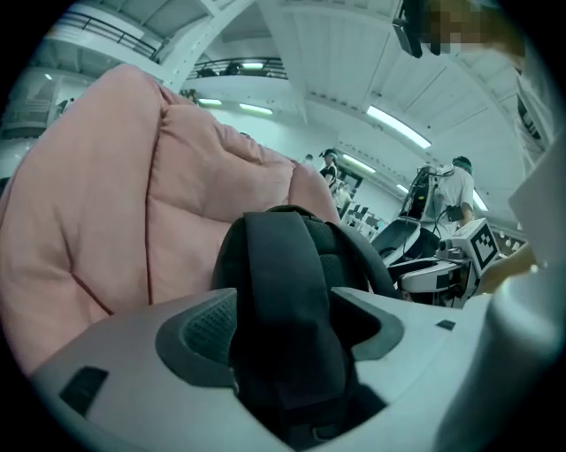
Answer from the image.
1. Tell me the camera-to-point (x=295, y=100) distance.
Along the camera's viewing axis, point (x=295, y=100) is 2.38 meters out.
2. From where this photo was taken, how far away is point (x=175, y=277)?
Point (x=175, y=277) has a depth from the camera of 0.16 meters.
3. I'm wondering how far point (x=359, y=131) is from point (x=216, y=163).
The 3D distance between point (x=216, y=163) and point (x=359, y=131) comes to 3.90 meters.
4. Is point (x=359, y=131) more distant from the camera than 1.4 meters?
yes
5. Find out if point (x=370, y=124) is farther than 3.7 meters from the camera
no
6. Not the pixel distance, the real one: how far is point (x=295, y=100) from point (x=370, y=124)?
The distance from point (x=295, y=100) to point (x=370, y=124) is 1.71 meters.
